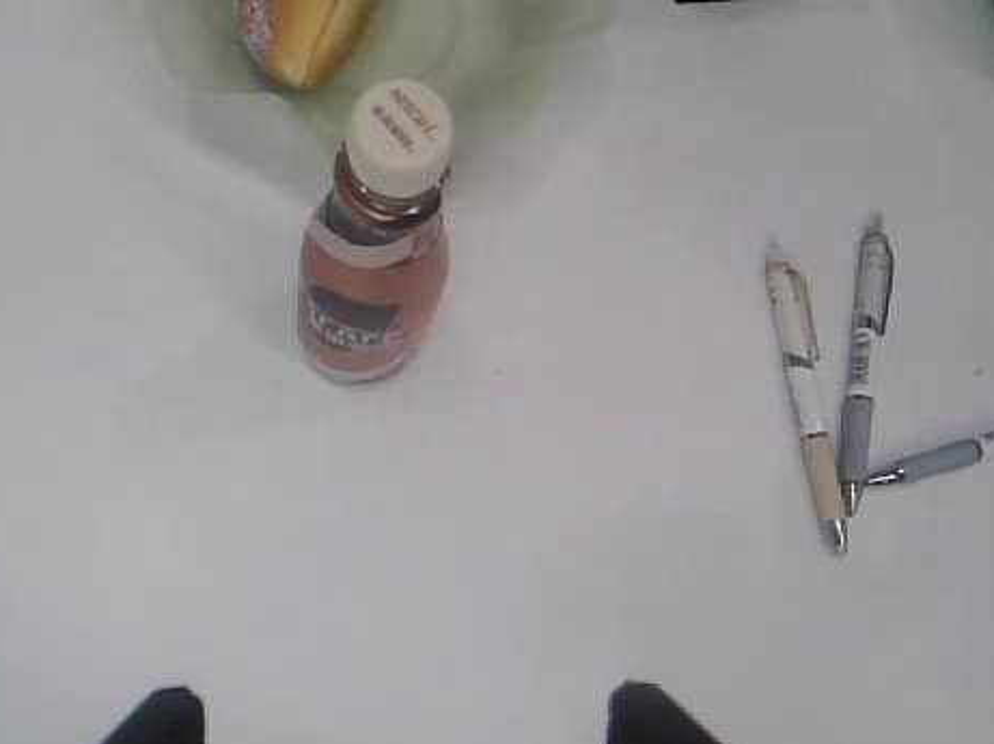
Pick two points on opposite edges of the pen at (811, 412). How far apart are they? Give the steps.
Physical span ≈ 15.1 cm
Edge pixels: (778, 243), (840, 554)
Apparent span = √((840 − 778)² + (554 − 243)²) = 317 px
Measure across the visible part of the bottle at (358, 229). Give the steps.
Physical span ≈ 4.9 cm
Edge pixels: (310, 226), (445, 236)
Apparent span = √((445 − 310)² + (236 − 226)²) = 135 px
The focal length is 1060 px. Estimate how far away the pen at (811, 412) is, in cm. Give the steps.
Distance from the camera = focal length × physical span / apparent span = 1060 × 15.1 / 317 = 50.5 cm
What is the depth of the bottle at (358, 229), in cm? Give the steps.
Distance from the camera = focal length × physical span / apparent span = 1060 × 4.9 / 135 = 38.5 cm
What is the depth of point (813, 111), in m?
0.53
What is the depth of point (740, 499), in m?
0.48
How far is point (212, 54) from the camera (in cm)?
50.0
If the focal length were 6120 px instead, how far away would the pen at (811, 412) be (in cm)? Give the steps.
Distance from the camera = focal length × physical span / apparent span = 6120 × 15.1 / 317 = 291.5 cm
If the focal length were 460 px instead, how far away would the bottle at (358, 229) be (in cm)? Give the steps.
Distance from the camera = focal length × physical span / apparent span = 460 × 4.9 / 135 = 16.7 cm
